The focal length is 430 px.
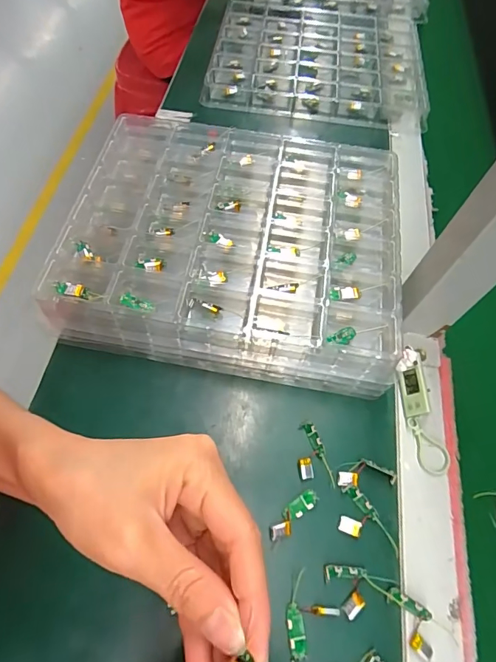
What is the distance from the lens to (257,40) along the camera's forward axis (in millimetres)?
584

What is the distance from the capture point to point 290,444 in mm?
351

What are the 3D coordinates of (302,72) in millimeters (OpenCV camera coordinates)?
(75, -357, 556)

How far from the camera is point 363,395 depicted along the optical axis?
37.1 cm

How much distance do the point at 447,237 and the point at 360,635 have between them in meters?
0.28

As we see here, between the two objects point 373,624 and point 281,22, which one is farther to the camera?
point 281,22

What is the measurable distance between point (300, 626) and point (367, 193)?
0.37 m

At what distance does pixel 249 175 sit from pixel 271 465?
0.28 metres

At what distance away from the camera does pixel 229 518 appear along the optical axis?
18.7cm

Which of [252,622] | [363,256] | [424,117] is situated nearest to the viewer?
[252,622]

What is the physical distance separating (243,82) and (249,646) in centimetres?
59.2

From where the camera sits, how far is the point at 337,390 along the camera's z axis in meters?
0.37

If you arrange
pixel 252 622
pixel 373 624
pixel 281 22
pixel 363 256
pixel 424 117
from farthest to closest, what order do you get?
pixel 281 22
pixel 424 117
pixel 363 256
pixel 373 624
pixel 252 622

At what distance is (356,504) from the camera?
333mm

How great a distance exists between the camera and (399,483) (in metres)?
0.35

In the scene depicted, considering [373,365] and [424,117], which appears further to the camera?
[424,117]

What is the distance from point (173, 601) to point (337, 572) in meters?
0.17

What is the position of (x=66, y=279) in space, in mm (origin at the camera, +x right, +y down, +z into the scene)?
(-156, -46, 358)

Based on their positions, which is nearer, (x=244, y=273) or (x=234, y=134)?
(x=244, y=273)

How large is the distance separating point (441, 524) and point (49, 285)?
36.4 cm

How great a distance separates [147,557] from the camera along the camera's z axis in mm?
180

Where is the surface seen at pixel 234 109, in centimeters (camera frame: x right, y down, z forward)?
(-1.8, -29.3, 53.5)

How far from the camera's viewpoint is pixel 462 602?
0.32 meters
